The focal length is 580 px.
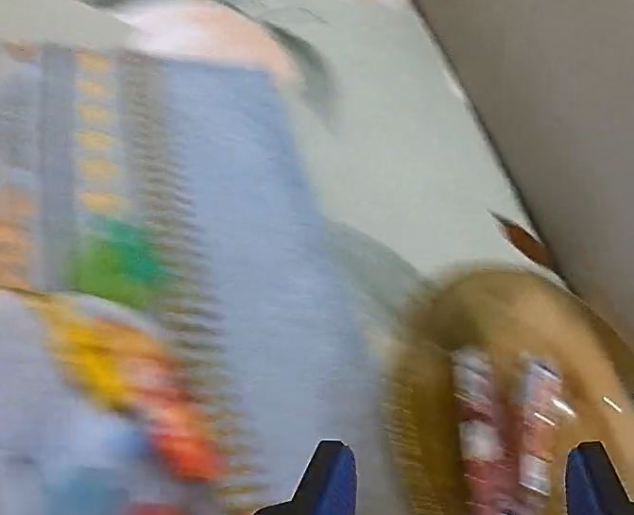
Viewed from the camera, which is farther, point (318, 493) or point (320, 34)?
point (320, 34)

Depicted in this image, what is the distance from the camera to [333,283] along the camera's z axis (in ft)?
1.279

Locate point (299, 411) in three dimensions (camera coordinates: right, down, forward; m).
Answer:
(-0.011, 0.086, 0.322)

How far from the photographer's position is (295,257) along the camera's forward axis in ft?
1.273

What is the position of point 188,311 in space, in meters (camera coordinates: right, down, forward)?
(-0.074, 0.029, 0.326)

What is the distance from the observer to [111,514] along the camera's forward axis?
0.214m

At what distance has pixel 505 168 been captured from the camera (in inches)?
23.69

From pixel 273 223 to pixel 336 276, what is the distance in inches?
2.21

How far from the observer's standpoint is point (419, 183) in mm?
506

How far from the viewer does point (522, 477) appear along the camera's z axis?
32.1cm

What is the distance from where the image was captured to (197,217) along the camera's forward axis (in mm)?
367

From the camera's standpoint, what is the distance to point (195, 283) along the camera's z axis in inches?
13.36

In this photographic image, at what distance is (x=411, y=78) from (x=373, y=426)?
16.01 inches

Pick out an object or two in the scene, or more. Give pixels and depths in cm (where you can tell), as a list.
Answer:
- blue mat (236, 170): 40.6 cm
- amber glass bowl (614, 359)
- toys (113, 359): 24.3 cm

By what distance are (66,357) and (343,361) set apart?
178 millimetres

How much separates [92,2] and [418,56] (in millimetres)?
372

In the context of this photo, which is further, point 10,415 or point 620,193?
point 620,193

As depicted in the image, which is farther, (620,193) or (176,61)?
(620,193)
